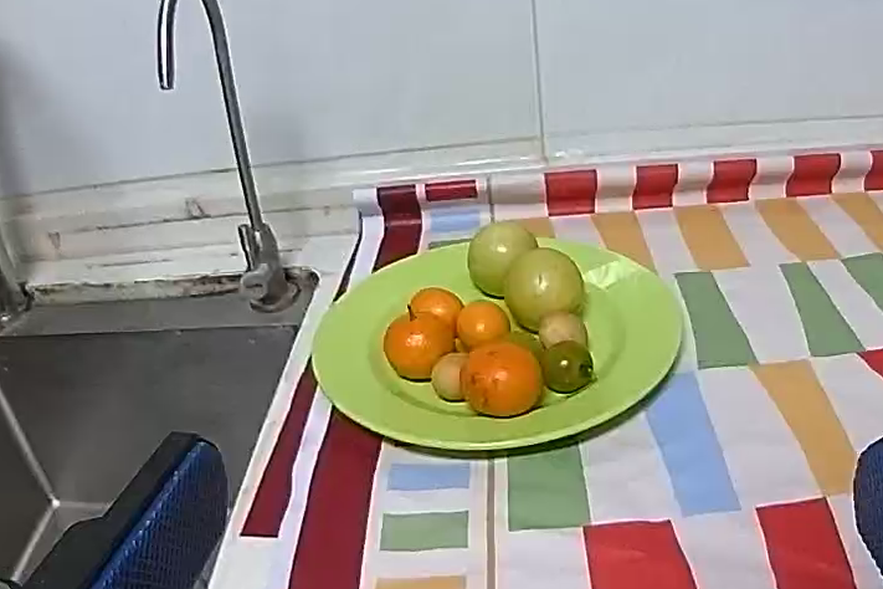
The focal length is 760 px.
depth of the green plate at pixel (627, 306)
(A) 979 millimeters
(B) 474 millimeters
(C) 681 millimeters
B
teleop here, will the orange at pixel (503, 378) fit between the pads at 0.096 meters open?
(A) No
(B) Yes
B
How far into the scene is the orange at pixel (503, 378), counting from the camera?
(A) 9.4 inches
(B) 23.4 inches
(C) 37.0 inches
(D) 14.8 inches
D
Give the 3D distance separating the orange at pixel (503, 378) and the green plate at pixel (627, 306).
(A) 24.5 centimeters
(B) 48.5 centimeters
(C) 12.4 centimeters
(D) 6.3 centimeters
C
